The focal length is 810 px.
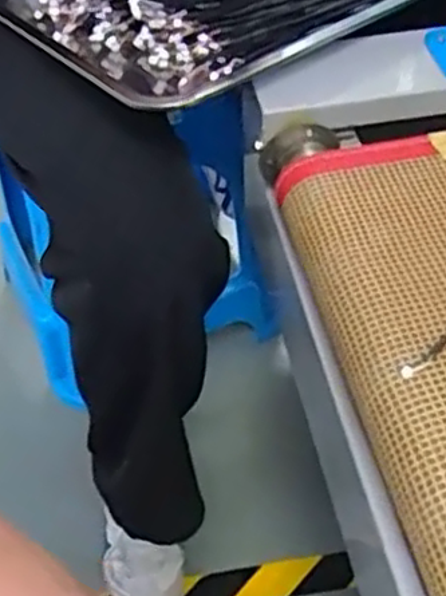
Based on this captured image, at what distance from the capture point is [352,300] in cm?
51.5

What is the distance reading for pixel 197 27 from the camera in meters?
0.652

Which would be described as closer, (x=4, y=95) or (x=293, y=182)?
(x=293, y=182)

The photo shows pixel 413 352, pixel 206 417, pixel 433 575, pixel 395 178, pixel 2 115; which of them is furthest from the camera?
pixel 206 417

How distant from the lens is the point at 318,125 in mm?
612

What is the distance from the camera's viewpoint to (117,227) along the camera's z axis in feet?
2.241

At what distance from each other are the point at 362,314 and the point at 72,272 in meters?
0.308

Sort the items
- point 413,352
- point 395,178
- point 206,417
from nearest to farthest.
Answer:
point 413,352, point 395,178, point 206,417

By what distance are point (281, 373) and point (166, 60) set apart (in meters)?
0.597

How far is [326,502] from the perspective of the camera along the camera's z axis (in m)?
1.154

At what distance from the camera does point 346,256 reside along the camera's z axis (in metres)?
0.533

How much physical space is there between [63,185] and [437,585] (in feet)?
1.498

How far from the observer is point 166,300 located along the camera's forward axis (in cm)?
70.4

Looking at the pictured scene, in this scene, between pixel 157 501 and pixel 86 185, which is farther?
pixel 157 501

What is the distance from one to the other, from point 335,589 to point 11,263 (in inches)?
24.63

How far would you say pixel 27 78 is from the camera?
729mm

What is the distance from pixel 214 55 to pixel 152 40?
70 mm

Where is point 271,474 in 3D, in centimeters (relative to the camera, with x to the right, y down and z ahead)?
(7.0, 25.2, 117.7)

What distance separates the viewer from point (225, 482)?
3.906 ft

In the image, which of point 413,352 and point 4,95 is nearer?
point 413,352

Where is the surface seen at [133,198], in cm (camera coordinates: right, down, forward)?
(-7.3, -8.1, 66.2)

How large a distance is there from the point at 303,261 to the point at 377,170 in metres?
0.089

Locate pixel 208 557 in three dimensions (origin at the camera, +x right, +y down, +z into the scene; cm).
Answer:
(-1.9, 36.4, 117.3)
